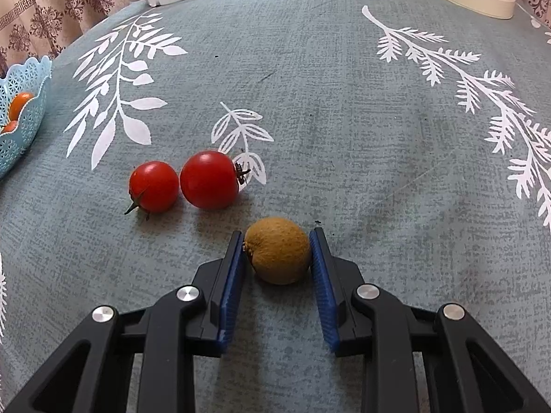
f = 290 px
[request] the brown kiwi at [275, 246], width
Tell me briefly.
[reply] The real-world width of the brown kiwi at [275, 246] is close to 2.4 centimetres.
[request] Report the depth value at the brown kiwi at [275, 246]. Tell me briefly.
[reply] Measured from the camera, the brown kiwi at [275, 246] is 10.5 centimetres away.
